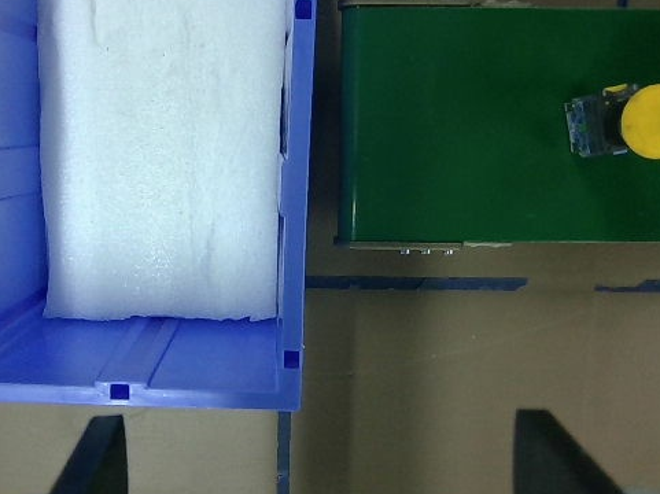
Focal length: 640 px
hand lateral shift for the yellow button at x=656, y=124 (inches; positive means left): -7.4
TCP to the yellow button at x=656, y=124 along tool axis (inches): 7.1
required vertical TCP shift to the yellow button at x=656, y=124, wrist frame (inches; positive means down): -3.1
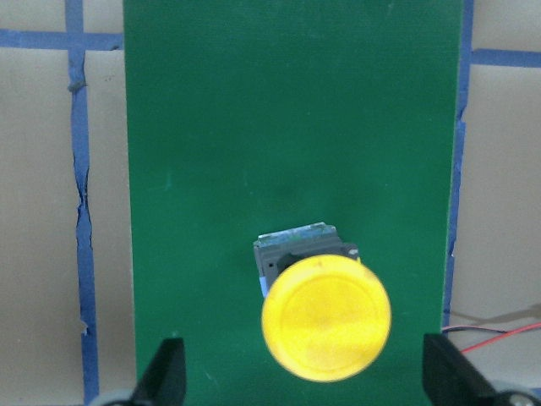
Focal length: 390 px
hand lateral shift for the green conveyor belt at x=288, y=128 (inches; positive means left): 0.2
TCP to the green conveyor belt at x=288, y=128 along tool axis (inches): 1.1
required vertical TCP shift to the yellow round-capped push button at x=325, y=317, wrist frame (inches; positive means down): -0.9
